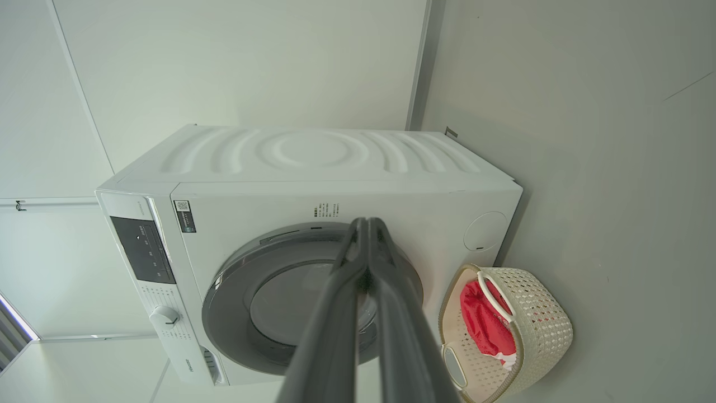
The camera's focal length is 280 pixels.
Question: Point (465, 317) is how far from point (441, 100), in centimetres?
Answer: About 66.4 centimetres.

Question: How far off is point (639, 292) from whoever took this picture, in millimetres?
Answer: About 337 millimetres.

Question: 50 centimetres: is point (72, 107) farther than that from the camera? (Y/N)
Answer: Y.

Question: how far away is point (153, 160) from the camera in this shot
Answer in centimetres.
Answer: About 50.3 centimetres.

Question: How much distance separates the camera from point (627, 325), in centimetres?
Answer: About 35.1 centimetres.

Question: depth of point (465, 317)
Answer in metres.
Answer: About 0.565 metres.

